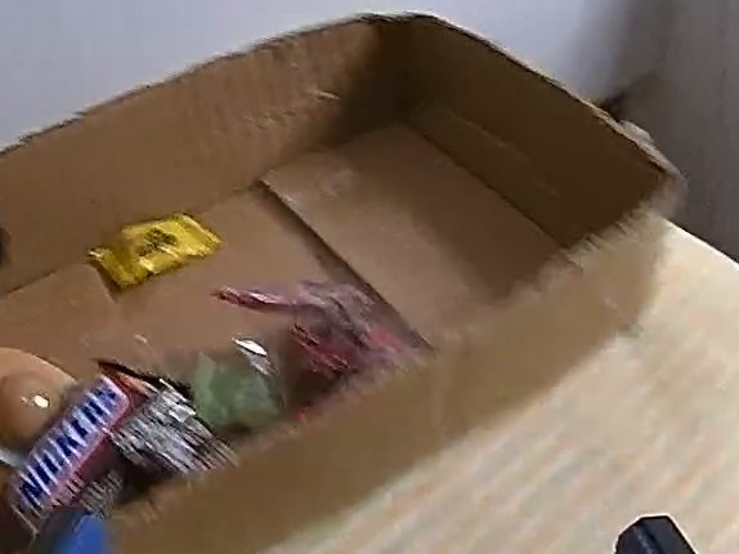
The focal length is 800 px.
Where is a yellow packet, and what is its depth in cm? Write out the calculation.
Pixel: (153, 248)
Edges: (99, 268), (203, 226)
Size in the image = √((203 − 99)² + (268 − 226)²) = 112 px
Actual size ≈ 4.7 cm
Depth = focal length × actual size ÷ size in the image = 800 × 4.7 ÷ 112 = 33.6 cm
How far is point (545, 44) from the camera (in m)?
0.535
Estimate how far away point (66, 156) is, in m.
0.293
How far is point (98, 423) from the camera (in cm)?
23.2
